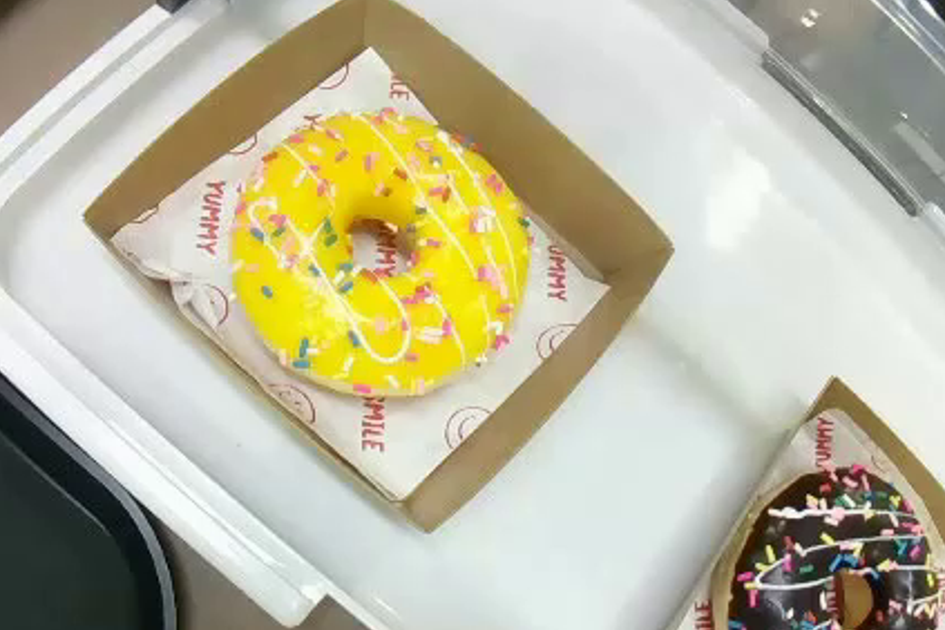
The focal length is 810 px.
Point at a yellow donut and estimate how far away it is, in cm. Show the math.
Location: (360, 331)
Opposite edges: (233, 252), (528, 252)
Size in the image = 528 - 233 = 295 px
Actual size: about 8.9 cm
Depth = focal length * actual size / size in the image = 810 * 8.9 / 295 = 24.4 cm
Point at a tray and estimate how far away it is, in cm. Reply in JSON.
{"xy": [526, 606], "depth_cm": 24.8}
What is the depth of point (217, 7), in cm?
25.9
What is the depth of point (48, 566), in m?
0.238
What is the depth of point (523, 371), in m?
0.253
